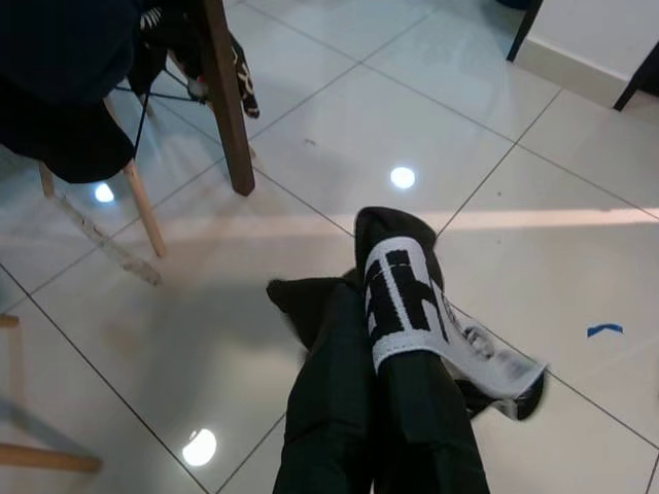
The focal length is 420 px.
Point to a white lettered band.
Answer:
(403, 302)

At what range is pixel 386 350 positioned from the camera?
0.072 meters

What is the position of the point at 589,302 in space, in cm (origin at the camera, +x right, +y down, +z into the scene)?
(56.3, 12.4, 91.7)

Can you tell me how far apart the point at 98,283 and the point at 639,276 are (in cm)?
120.4

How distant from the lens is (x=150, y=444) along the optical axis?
0.735 metres

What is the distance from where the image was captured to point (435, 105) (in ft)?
4.037

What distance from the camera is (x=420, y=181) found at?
1.070m

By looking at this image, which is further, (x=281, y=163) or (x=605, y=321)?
(x=281, y=163)

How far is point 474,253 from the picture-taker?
96.3 cm

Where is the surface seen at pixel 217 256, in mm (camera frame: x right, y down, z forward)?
(-258, 24, 918)

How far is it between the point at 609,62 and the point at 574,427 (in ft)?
3.401

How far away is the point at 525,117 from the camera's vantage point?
4.018ft

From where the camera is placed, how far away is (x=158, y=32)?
0.620 metres

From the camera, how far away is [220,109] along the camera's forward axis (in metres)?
0.801

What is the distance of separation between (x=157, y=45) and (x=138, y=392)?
606 mm

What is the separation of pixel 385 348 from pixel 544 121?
53.39 inches

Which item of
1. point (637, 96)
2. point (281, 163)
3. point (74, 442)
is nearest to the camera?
point (74, 442)

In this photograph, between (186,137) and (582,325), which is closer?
(582,325)
